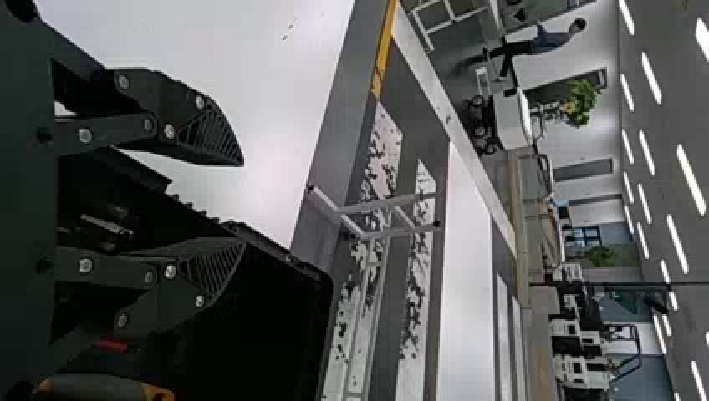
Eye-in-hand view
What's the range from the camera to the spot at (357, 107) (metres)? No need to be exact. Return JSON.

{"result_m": 2.33}

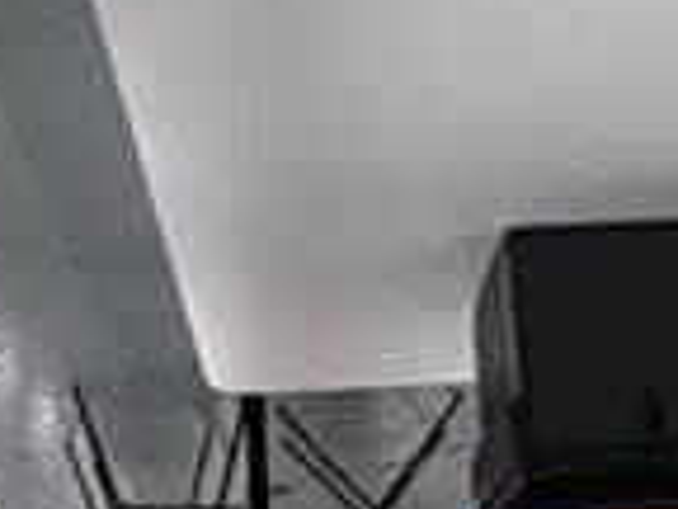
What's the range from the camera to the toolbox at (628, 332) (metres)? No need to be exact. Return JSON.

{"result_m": 0.56}

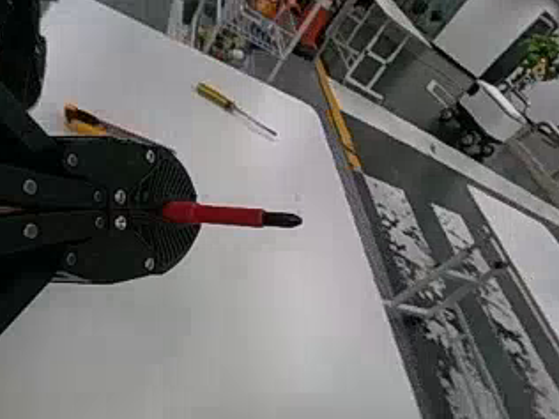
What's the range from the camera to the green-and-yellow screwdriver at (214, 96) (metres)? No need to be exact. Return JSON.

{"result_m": 0.77}

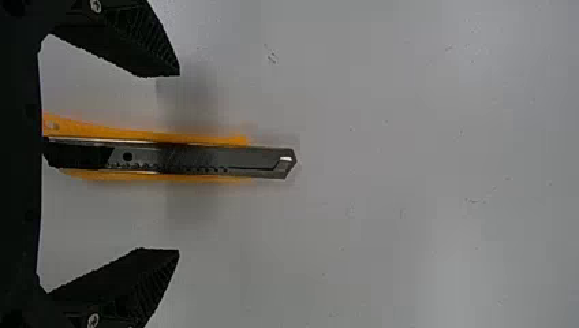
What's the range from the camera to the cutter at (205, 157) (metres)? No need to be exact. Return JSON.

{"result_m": 0.18}

